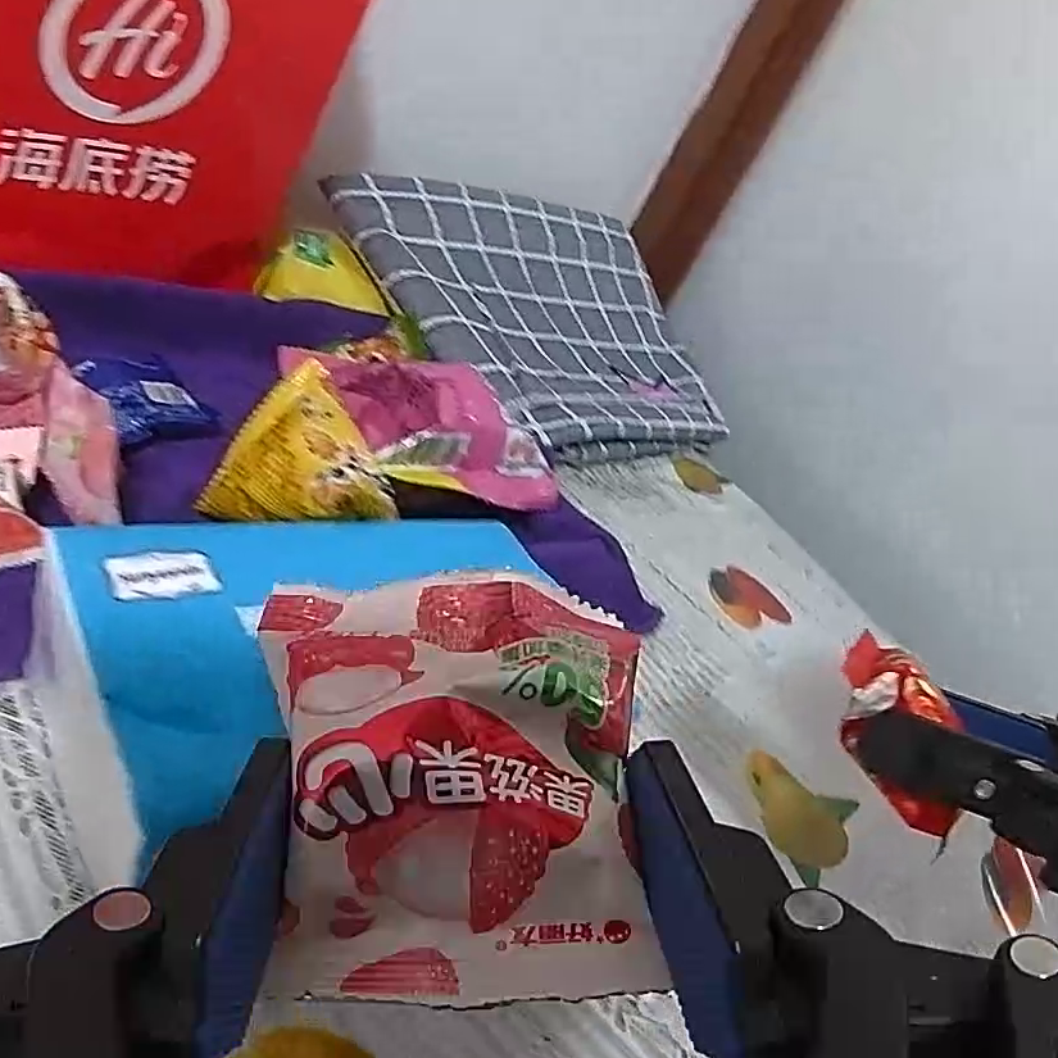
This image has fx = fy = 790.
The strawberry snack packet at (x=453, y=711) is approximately 2 in in width.
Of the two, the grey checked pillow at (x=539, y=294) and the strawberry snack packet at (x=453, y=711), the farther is the grey checked pillow.
